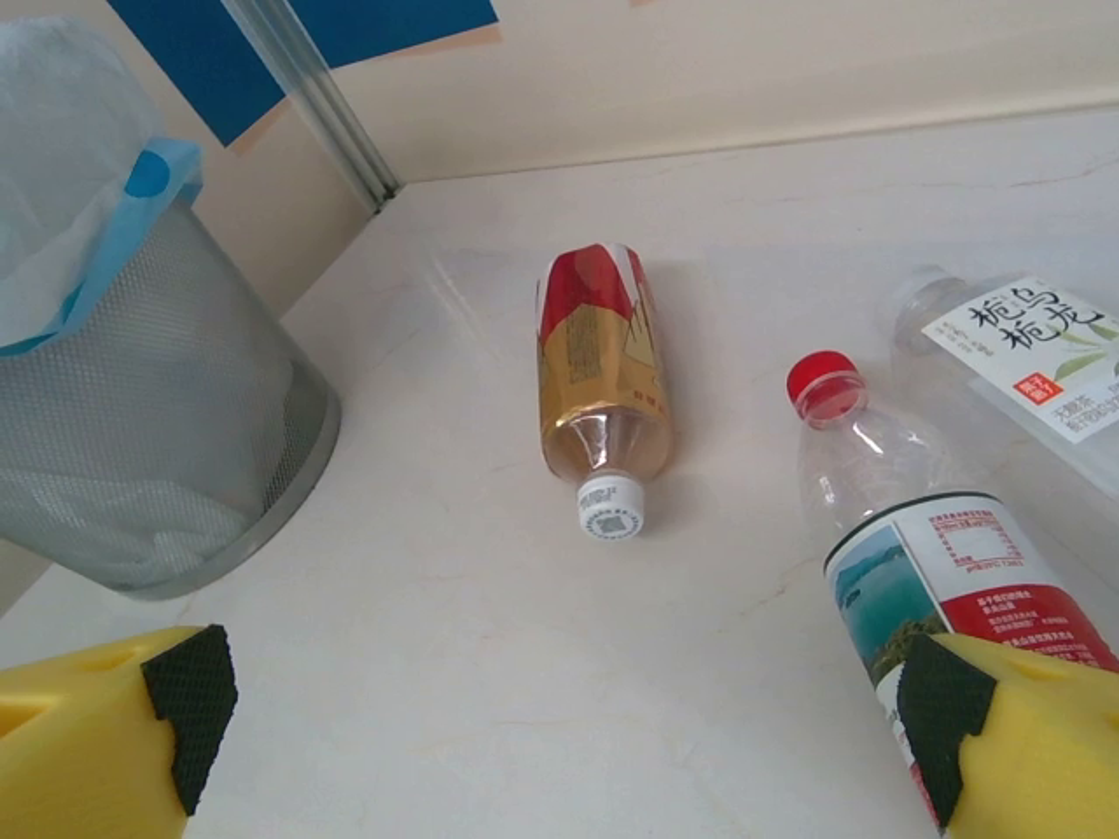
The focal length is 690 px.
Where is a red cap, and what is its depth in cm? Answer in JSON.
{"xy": [826, 362], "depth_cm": 30.9}
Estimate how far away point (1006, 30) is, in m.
0.425
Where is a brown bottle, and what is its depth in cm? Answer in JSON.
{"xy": [604, 406], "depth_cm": 32.3}
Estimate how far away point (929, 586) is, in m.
0.214
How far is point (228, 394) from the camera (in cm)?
42.8
